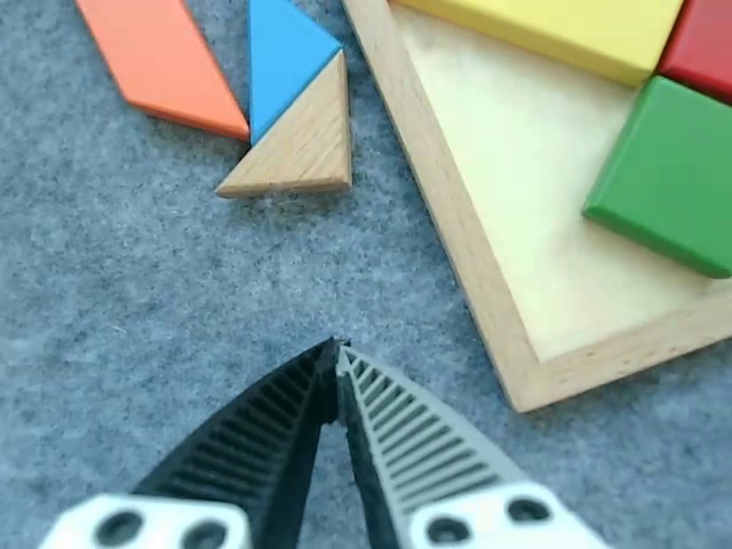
Q: Please tell me the depth of the wood-coloured triangle @ (300, 150) as seen from the camera. Give it in mm. Just the number.
A: 127
Q: How far away from the viewer does the spot at (49, 485) sit, in mm? Just the number.
A: 139
Q: how far the wood-coloured triangle @ (300, 150) from the spot at (480, 303)
Give it in mm. Just the number.
A: 58
